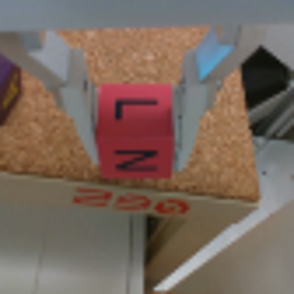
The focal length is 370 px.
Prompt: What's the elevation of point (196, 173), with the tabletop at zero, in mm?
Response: Approximately 0 mm.

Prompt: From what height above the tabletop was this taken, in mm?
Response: Approximately 204 mm.

